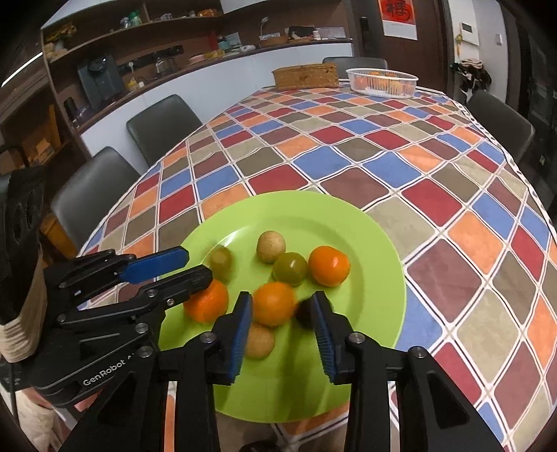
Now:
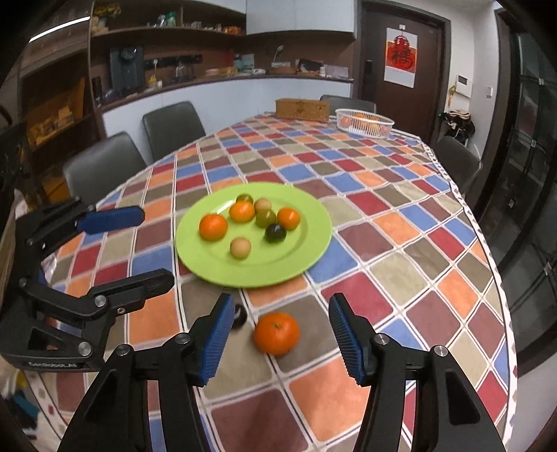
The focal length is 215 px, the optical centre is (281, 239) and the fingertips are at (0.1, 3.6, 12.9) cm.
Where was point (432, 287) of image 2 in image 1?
[522, 336]
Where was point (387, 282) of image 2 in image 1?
[477, 350]
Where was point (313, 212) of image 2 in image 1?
[366, 239]
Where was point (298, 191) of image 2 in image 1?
[333, 200]
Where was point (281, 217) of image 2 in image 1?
[317, 266]
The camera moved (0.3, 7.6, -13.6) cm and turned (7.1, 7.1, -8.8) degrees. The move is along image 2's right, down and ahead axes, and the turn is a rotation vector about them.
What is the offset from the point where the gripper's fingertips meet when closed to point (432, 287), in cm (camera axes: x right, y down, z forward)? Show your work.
Same point in image 1: (522, 336)
Lens distortion: too large to triangulate
Depth ≈ 23.4 cm
Right of the camera ≈ 20.4 cm
Down from the camera ≈ 6.5 cm
Offset = (right, down, depth) - fingertips = (20.4, 6.5, 23.4) - (0.1, 3.6, 12.9) = (20.3, 2.9, 10.5) cm
Between the fingers? no
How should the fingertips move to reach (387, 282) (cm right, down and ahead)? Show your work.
Same point in image 1: (477, 350)
Lens distortion: too large to triangulate
Depth ≈ 24.5 cm
Right of the camera ≈ 13.3 cm
Down from the camera ≈ 5.4 cm
Offset = (right, down, depth) - fingertips = (13.3, 5.4, 24.5) - (0.1, 3.6, 12.9) = (13.2, 1.8, 11.6) cm
Between the fingers? no
